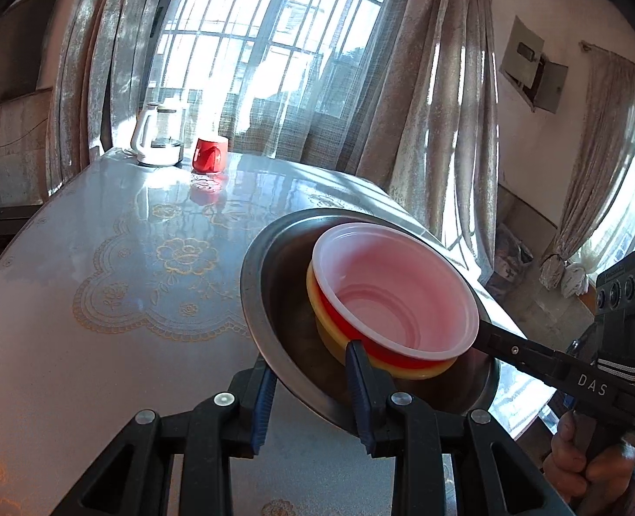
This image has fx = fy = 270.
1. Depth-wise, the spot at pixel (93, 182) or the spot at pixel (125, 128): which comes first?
the spot at pixel (93, 182)
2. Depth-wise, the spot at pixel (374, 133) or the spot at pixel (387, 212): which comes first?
the spot at pixel (387, 212)
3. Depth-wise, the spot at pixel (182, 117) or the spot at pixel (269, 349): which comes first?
the spot at pixel (269, 349)
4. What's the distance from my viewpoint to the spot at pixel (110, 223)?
about 34.3 centimetres
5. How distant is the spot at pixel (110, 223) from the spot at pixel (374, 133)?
about 104.4 centimetres
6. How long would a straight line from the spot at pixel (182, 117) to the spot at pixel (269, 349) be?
about 72.0 centimetres
